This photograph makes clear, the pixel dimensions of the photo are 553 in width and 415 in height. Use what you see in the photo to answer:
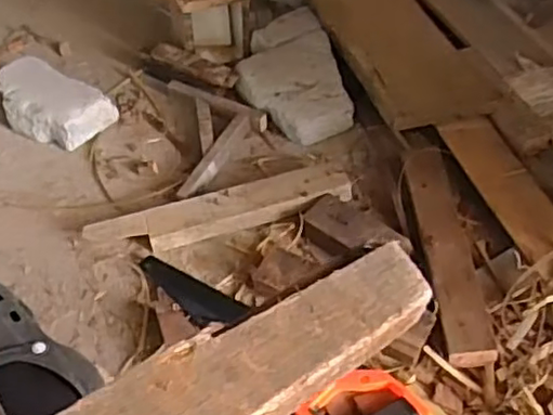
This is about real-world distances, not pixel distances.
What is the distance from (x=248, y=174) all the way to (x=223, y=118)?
0.427 ft

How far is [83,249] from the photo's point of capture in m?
1.019

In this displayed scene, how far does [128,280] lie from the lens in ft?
3.222

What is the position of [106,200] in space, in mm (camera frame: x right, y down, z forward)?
(-271, -10, 1085)

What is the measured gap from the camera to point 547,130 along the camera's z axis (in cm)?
108.4

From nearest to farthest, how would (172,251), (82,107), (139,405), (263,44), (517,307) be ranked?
(139,405) < (517,307) < (172,251) < (82,107) < (263,44)

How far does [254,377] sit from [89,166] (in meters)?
0.867

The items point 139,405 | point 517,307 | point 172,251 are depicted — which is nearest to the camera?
point 139,405

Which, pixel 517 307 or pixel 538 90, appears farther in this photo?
pixel 538 90

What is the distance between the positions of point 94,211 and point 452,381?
0.582 m

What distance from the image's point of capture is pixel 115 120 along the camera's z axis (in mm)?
1185

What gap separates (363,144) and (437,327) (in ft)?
1.235

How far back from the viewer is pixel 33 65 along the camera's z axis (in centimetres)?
117.8

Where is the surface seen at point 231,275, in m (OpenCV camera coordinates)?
(-0.065, 0.098, 0.986)

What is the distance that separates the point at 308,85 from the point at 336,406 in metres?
0.557

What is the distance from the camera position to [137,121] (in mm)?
1201

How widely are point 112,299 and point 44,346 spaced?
172mm

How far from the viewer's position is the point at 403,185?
1.037 metres

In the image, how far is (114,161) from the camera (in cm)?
113.6

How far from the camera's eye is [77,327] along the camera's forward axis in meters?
0.931

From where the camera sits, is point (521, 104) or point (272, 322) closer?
point (272, 322)

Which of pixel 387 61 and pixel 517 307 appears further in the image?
pixel 387 61

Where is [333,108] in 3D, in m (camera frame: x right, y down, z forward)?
(0.092, -0.159, 1.119)
